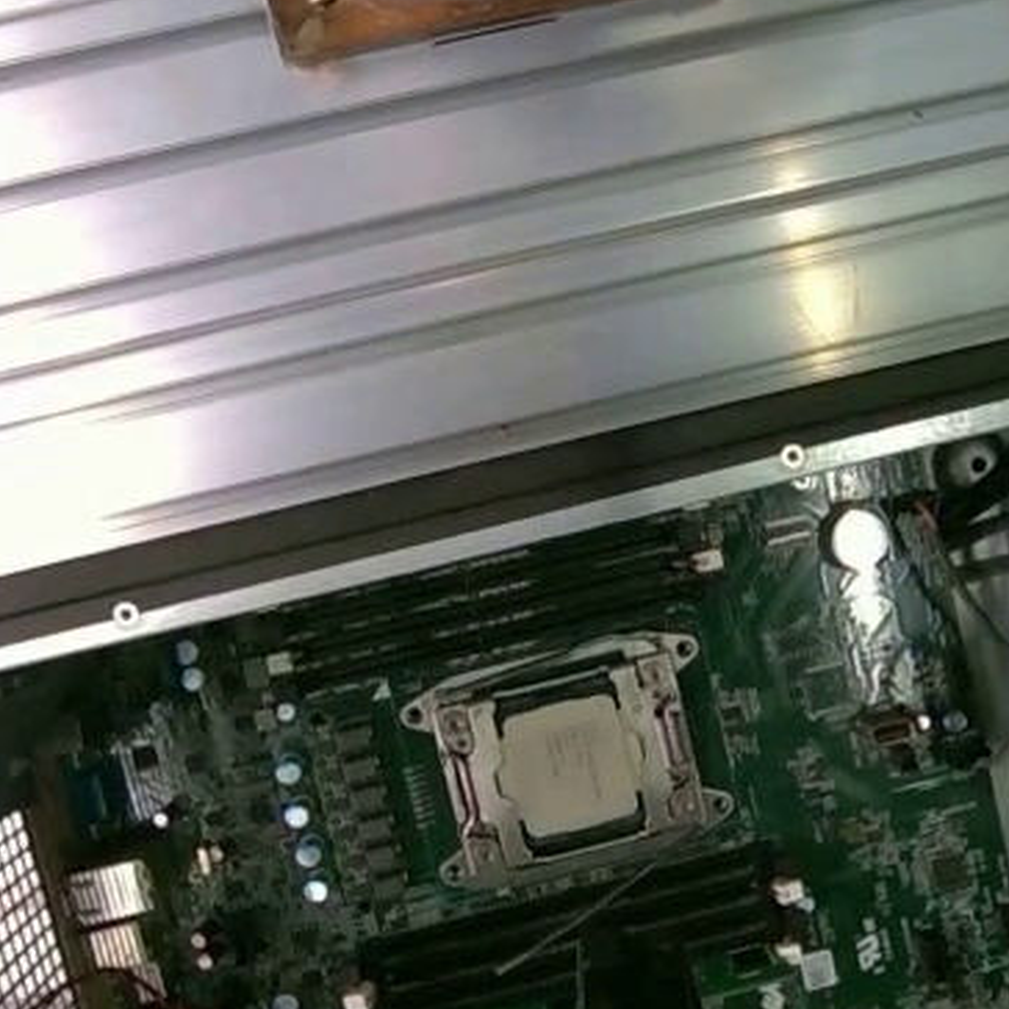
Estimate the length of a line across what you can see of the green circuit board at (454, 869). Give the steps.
Physical size: about 28.8 cm
Edges: (140, 933), (977, 765)
Size in pixels = sqrt((977 - 140)^2 + (933 - 765)^2) = 854 px
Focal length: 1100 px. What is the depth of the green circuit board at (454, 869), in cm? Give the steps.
Depth = focal length * physical size / size in pixels = 1100 * 28.8 / 854 = 37.1 cm
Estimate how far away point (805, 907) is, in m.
0.378
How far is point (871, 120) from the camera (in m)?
0.392
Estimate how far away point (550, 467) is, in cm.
22.1
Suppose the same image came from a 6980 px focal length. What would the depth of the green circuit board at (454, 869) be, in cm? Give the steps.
Depth = focal length * physical size / size in pixels = 6980 * 28.8 / 854 = 235.4 cm
